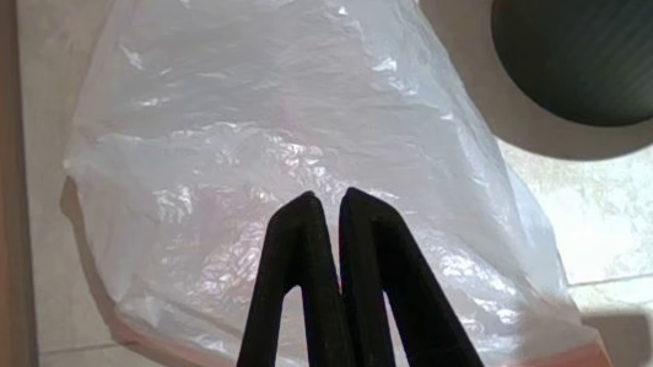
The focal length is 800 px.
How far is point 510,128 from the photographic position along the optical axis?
0.748 metres

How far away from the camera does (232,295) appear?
54.3 cm

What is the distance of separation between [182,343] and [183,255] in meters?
0.066

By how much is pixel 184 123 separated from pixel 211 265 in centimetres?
10.1

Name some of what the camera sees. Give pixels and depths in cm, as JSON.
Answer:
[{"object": "new bag", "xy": [271, 98], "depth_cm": 56.5}]

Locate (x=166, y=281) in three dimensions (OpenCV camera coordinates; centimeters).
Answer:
(-10.9, 6.7, 53.3)

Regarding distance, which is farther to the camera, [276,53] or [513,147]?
[513,147]

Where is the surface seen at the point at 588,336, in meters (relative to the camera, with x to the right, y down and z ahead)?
(0.199, 0.118, 0.623)

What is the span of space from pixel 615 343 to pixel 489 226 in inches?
7.33

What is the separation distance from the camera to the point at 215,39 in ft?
1.800

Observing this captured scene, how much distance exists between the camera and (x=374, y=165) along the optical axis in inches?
22.99

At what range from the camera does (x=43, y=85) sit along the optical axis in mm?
720

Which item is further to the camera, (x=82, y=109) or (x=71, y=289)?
(x=71, y=289)

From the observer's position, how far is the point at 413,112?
0.581 meters

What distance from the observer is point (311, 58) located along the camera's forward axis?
22.18 inches

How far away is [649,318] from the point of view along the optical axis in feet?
2.294

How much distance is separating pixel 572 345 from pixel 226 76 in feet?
1.080
